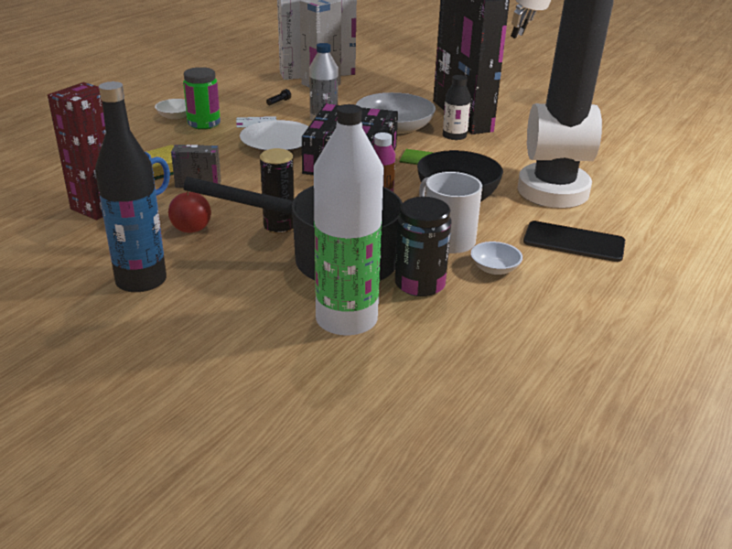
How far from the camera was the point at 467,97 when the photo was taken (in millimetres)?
1622

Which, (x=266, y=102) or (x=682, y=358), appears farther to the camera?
(x=266, y=102)

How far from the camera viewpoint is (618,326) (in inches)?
44.37

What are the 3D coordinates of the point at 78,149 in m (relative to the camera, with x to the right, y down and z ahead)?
(-0.464, -0.201, 1.281)

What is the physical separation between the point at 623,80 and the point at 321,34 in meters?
0.774

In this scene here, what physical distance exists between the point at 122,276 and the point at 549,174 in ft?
2.468

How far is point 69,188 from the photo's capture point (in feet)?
4.415

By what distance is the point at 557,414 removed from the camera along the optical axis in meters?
0.972

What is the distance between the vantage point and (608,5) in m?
1.240

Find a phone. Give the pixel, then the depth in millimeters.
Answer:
(575, 241), 1309 millimeters

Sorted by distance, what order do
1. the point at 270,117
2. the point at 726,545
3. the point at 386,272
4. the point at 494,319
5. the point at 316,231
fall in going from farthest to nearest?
the point at 270,117, the point at 386,272, the point at 494,319, the point at 316,231, the point at 726,545

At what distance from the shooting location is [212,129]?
1.682 meters

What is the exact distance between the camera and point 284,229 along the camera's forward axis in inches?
51.76

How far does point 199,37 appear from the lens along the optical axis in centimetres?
222.7

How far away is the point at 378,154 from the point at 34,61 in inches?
43.90

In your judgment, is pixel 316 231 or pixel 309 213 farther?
pixel 309 213

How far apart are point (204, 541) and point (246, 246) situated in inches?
22.70

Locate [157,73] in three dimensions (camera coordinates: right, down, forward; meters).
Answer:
(-0.515, -0.497, 1.966)
